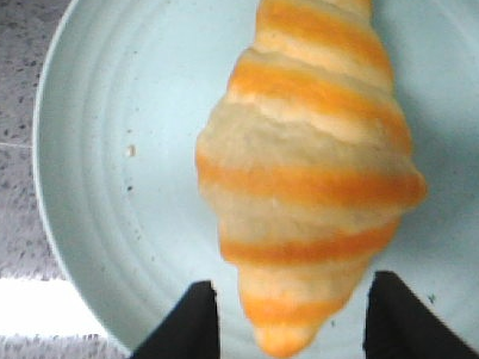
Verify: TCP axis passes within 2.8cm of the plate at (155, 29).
no
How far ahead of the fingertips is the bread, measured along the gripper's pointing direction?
7.7cm
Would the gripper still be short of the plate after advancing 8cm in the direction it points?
yes
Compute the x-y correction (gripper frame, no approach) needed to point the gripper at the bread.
right 0.5cm, up 0.0cm
